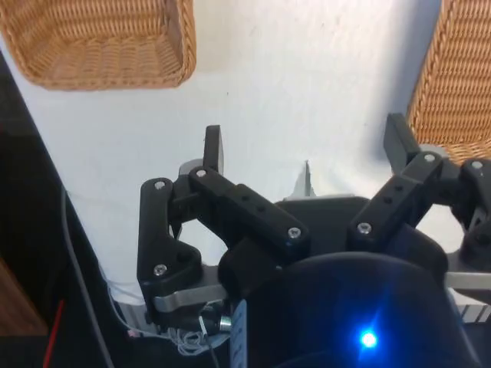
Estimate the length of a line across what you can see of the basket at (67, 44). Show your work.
Real size ~ 19.9 cm
Edge pixels: (7, 44), (195, 44)
Apparent size = 195 - 7 = 188 px
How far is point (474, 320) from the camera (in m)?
1.024
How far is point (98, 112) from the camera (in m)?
0.634
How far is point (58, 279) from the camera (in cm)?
121.8
